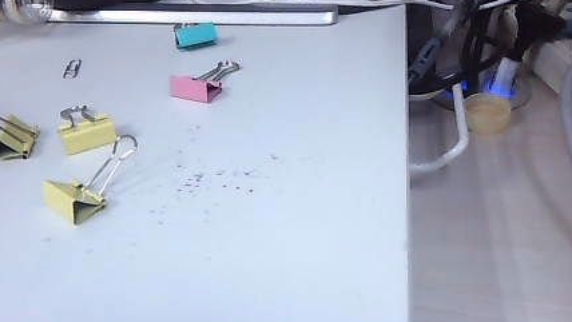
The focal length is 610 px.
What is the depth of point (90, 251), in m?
0.25
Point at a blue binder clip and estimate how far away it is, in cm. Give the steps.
Location: (191, 35)
Opposite edges: (176, 36), (216, 34)
Span in the image = √((216 - 176)² + (36 - 34)²) = 40 px
Real span ≈ 2.6 cm
Depth = focal length × real span / span in the image = 610 × 2.6 / 40 = 39.6 cm
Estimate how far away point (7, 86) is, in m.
0.38
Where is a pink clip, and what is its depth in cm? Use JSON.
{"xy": [199, 88], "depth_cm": 34.2}
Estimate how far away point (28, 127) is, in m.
0.32
